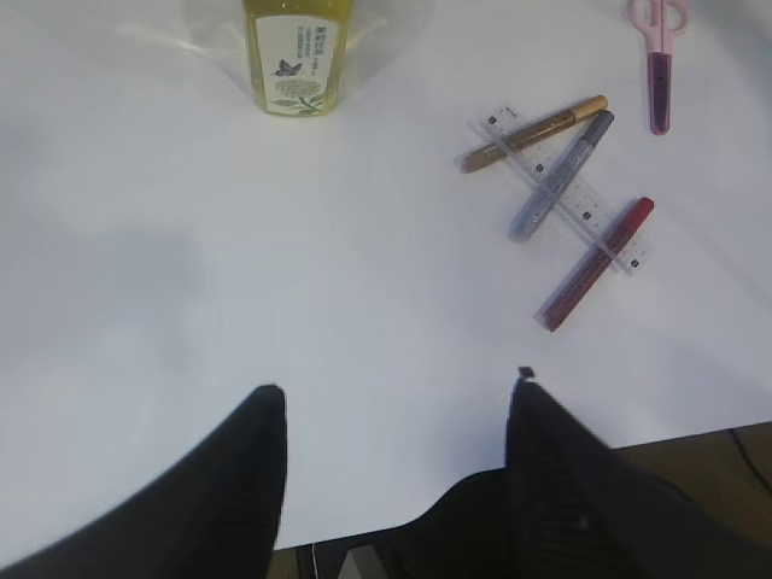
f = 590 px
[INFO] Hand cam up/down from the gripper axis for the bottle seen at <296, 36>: up
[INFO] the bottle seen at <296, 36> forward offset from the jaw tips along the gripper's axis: 24.2 cm
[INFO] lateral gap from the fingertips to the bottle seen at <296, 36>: 5.2 cm to the left
